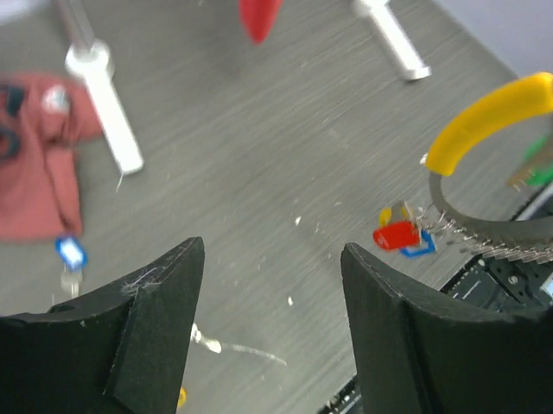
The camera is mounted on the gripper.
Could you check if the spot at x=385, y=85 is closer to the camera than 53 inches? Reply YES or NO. YES
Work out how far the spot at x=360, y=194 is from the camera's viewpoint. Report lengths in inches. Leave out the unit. 19.1
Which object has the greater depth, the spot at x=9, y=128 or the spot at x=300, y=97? spot at x=300, y=97
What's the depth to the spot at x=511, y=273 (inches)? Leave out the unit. 18.3
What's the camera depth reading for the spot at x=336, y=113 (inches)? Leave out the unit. 20.8
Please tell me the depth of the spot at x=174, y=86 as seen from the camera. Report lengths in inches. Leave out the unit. 19.8
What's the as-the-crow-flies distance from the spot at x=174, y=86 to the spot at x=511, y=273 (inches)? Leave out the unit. 21.7
